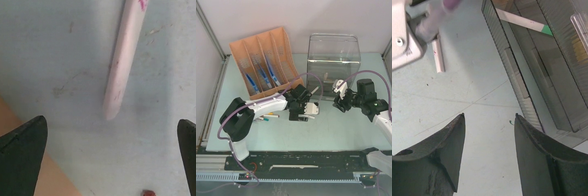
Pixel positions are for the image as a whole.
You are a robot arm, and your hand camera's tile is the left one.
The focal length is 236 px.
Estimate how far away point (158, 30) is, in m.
0.145
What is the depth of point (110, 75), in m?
0.169
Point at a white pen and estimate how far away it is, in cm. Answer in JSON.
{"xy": [127, 45], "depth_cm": 15.0}
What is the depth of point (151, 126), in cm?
18.5
